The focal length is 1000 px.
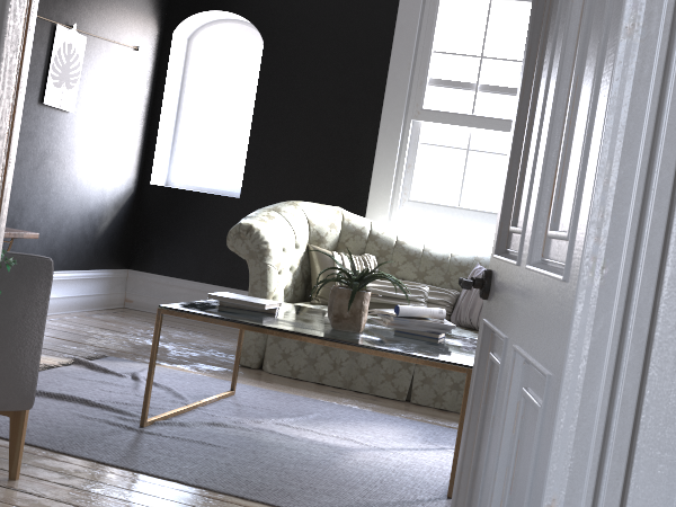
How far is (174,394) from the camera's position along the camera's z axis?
5327 millimetres

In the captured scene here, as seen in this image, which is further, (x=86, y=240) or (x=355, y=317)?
(x=86, y=240)

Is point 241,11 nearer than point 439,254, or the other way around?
point 439,254

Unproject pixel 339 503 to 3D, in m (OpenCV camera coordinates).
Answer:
(0.01, 0.96, 3.85)

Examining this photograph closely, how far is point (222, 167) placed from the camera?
875 centimetres

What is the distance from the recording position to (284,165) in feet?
27.0

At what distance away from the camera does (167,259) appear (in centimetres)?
852

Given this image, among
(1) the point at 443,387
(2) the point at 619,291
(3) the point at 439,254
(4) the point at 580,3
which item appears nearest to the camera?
(2) the point at 619,291

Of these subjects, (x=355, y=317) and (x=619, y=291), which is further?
(x=355, y=317)

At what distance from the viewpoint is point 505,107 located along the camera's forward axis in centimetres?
764

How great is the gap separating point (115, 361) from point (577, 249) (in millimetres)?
4810

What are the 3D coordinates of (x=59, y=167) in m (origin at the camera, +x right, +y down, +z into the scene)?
(-2.05, -0.63, 7.35)

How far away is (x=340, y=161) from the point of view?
8099mm

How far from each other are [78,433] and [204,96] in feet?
16.4

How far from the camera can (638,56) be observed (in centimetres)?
84

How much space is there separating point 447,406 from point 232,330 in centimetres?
261

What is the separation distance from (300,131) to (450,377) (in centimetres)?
288

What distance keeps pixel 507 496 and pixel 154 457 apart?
7.93 feet

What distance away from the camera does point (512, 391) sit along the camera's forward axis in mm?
2028

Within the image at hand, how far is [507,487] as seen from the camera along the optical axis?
194cm

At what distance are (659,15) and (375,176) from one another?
7.05m

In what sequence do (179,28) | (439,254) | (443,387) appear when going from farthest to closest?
(179,28) → (439,254) → (443,387)

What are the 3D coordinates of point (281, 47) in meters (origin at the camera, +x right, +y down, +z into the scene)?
(-0.47, -1.70, 8.24)
